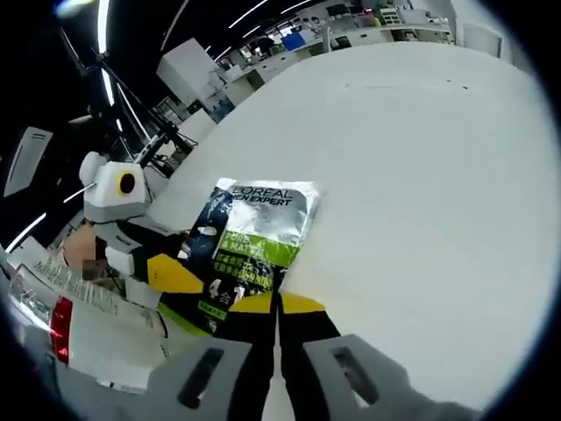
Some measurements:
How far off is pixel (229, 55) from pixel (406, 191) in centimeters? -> 549.5cm.
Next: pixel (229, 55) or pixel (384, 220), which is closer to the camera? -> Pixel (384, 220).
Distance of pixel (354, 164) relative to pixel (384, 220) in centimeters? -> 6.8cm.
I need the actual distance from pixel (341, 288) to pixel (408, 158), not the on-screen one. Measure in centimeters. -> 12.7cm.
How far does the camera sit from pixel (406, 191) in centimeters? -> 11.9cm.
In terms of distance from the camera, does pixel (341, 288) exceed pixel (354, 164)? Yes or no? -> No.
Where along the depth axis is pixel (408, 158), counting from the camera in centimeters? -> 13.2cm.
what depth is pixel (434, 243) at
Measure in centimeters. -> 8.8cm.
